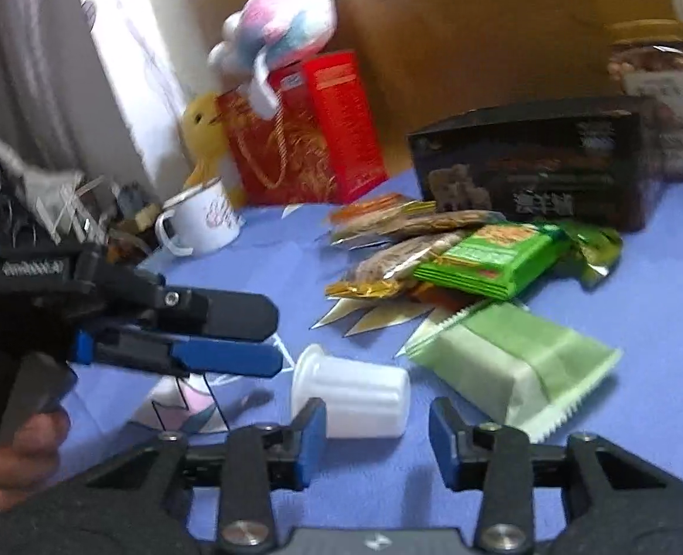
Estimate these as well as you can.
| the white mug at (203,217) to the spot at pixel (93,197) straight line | 53.0cm |
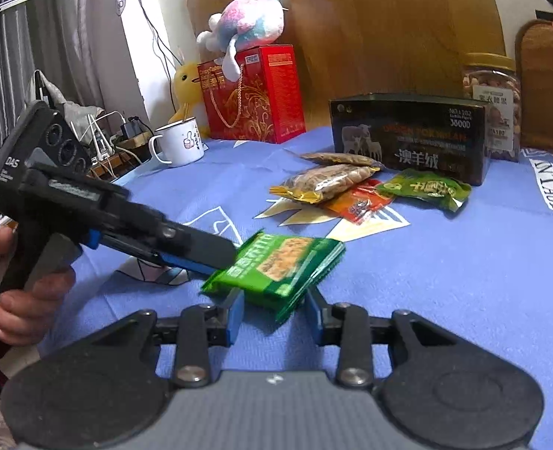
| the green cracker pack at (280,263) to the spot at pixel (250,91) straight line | 43.6cm |
